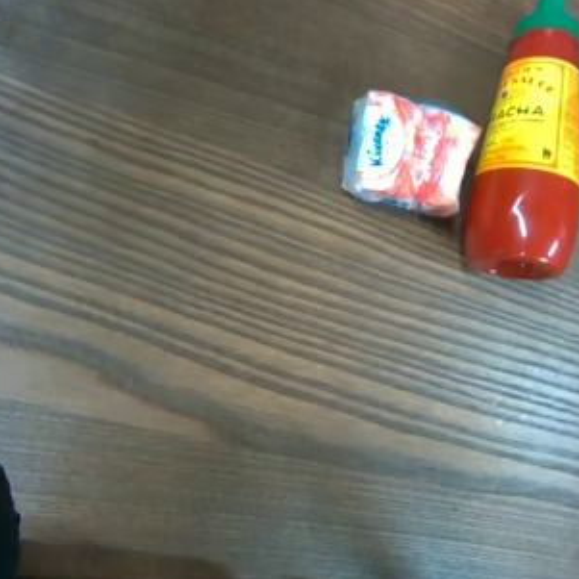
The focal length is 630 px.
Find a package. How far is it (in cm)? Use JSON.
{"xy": [414, 139], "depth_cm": 33.5}
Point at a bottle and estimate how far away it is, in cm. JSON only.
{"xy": [524, 206], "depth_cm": 33.4}
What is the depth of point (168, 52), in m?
0.324
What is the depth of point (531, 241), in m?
0.333
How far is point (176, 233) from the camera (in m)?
0.325
